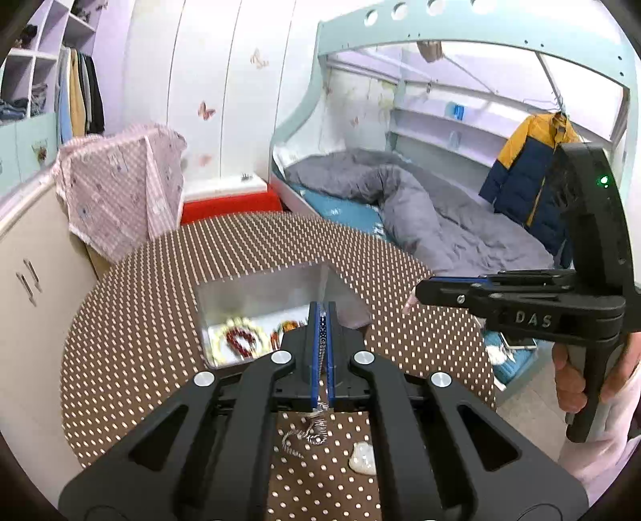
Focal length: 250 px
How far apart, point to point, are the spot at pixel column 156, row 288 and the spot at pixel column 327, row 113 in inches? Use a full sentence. Measured point to point, the spot at pixel column 156, row 288 and the spot at pixel column 327, row 113 are 73.8 in apart.
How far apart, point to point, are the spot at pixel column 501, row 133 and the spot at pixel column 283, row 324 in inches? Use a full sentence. Measured point to point, the spot at pixel column 501, row 133 and the spot at pixel column 283, row 324 are 70.3 in apart.
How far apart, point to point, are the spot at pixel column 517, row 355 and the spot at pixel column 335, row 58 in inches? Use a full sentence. Measured point to point, the spot at pixel column 517, row 355 and the spot at pixel column 335, row 58 are 80.5 in apart.
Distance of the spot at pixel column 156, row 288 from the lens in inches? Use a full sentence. The depth at the spot at pixel column 156, row 288 is 11.2 in.
